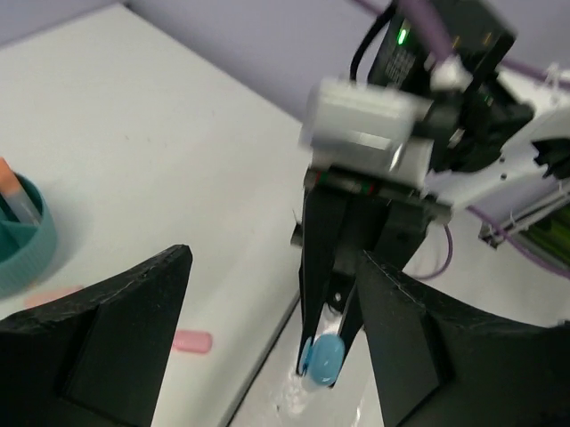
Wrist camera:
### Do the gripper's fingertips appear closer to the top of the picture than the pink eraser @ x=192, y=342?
Yes.

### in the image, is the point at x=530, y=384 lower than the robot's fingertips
Yes.

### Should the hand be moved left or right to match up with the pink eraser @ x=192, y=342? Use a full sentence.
In the photo, the pink eraser @ x=192, y=342 is found to the left of the gripper.

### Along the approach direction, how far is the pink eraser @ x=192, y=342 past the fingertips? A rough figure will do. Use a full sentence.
Counting only the direction the gripper points, the pink eraser @ x=192, y=342 is ahead of the jaw tips by 8 centimetres.

